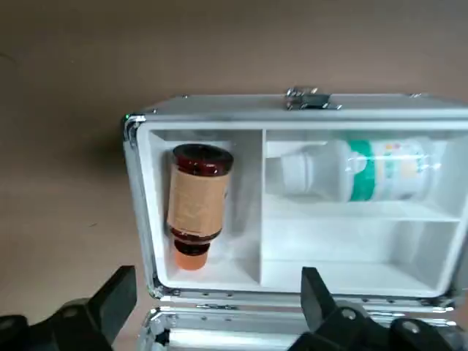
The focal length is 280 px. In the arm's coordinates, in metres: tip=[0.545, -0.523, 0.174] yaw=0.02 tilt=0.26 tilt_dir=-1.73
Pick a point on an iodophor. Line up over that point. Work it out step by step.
Iodophor: at (198, 198)
Spot straight below the gripper: (232, 198)
Error right in the image ≈ -0.021 m
Error up in the image ≈ 0.019 m
Image right, in the arm's axes = (cos(yaw), sin(yaw)) = (cos(0.02), sin(0.02)) = (1.000, 0.020)
Image up, in the arm's axes = (-sin(yaw), cos(yaw)) = (-0.020, 1.000)
Move = error right · image right + error up · image up = -0.021 · (1.000, 0.020) + 0.019 · (-0.020, 1.000) = (-0.021, 0.019) m
New position = tip + move = (0.545, -0.523) + (-0.021, 0.019) = (0.524, -0.504) m
Distance to move = √((-0.021)² + 0.019²) = 0.028 m
Lined up already (within 0.02 m)? 0.028 ≥ 0.02, so no
